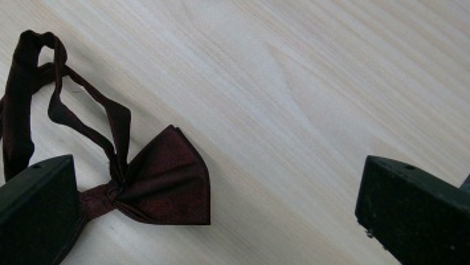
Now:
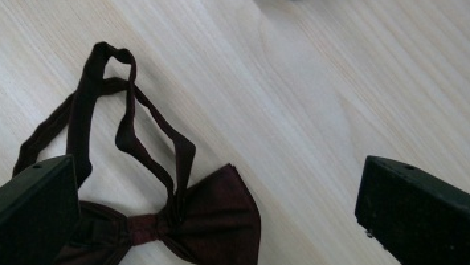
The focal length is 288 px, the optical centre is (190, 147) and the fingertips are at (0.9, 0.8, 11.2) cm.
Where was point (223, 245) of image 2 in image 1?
[174, 201]
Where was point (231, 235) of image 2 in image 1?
[180, 190]
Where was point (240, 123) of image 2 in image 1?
[177, 87]
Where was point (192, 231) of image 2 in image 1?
[141, 192]
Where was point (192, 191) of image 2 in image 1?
[139, 156]
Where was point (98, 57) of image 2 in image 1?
[28, 45]
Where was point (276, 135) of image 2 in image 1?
[213, 93]
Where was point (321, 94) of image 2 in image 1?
[250, 47]
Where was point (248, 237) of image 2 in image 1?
[197, 189]
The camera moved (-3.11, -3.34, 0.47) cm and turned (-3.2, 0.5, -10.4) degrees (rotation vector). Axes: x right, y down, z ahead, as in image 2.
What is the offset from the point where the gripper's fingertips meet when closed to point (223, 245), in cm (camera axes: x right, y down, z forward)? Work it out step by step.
Match in image 1: (174, 201)
Lens distortion: small
With the camera's turn undone = (174, 201) rotated by (3.2, -0.5, 10.4) degrees = (164, 181)
Shift in y = 181 − 245 = -64 px
Pixels from centre = 181 − 147 = 34 px
Depth = (focal length × move down − pixels from centre × move ahead) ÷ shift = (288 × (-3.34) − 34 × 0.47) ÷ (-64) = (-961.92 − 15.98) ÷ (-64) = -977.9 ÷ (-64) = 15.3 cm
Right of the camera = (x − centre x) × depth ÷ focal length = (223 − 190) × 15.3 ÷ 288 = 1.8 cm
Down from the camera = (y − centre y) × depth ÷ focal length = (245 − 147) × 15.3 ÷ 288 = 5.2 cm
From the fingertips = (right, down, depth) − fingertips = (1.8, 5.2, 15.3) − (0.9, 0.8, 11.2) = (0.9, 4.4, 4.1) cm
Between the fingers? no
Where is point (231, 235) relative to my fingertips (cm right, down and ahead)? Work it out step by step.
Match in image 1: (180, 190)
Lens distortion: small
With the camera's turn undone = (180, 190) rotated by (3.2, -0.5, 10.4) degrees = (171, 171)
Shift in y = 171 − 235 = -64 px
Pixels from centre = 171 − 147 = 24 px
Depth = (focal length × move down − pixels from centre × move ahead) ÷ shift = (288 × (-3.34) − 24 × 0.47) ÷ (-64) = (-961.92 − 11.28) ÷ (-64) = -973.2 ÷ (-64) = 15.2 cm
Right of the camera = (x − centre x) × depth ÷ focal length = (231 − 190) × 15.2 ÷ 288 = 2.2 cm
Down from the camera = (y − centre y) × depth ÷ focal length = (235 − 147) × 15.2 ÷ 288 = 4.6 cm
From the fingertips = (right, down, depth) − fingertips = (2.2, 4.6, 15.2) − (0.9, 0.8, 11.2) = (1.3, 3.8, 4.0) cm
Between the fingers? no
